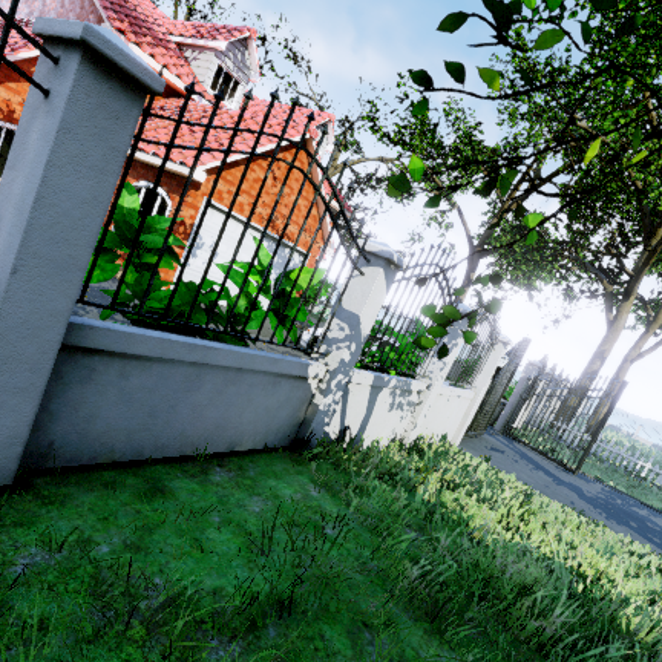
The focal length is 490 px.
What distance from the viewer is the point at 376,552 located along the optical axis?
3523mm

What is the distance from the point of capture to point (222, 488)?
11.7 ft

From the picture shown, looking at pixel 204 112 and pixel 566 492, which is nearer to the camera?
pixel 566 492

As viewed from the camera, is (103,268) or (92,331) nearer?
(92,331)

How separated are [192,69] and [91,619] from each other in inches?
795

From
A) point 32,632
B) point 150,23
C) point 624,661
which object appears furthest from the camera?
point 150,23

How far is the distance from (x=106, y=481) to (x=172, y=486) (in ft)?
1.50

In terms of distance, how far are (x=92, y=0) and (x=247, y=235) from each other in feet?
29.8

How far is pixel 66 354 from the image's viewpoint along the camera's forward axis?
268 centimetres

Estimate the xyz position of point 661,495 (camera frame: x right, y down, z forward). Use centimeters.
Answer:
(1093, 555, 1656)

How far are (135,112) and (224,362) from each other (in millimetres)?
1884

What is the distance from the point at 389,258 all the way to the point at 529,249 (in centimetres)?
1875

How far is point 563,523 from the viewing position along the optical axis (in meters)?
6.80

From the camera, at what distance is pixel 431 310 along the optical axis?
1.64 meters

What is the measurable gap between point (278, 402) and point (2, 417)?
8.35 feet

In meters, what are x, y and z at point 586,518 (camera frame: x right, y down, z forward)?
(4.57, 3.42, 8.86)

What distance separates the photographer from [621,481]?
16.6m

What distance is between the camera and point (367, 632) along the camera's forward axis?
2.66 m

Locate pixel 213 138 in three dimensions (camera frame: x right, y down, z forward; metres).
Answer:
(-3.15, -5.04, 13.28)

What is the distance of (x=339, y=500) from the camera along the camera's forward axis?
4306 millimetres

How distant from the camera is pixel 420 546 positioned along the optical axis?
4.10 m

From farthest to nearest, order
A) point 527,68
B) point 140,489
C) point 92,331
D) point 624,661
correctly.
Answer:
1. point 527,68
2. point 624,661
3. point 140,489
4. point 92,331
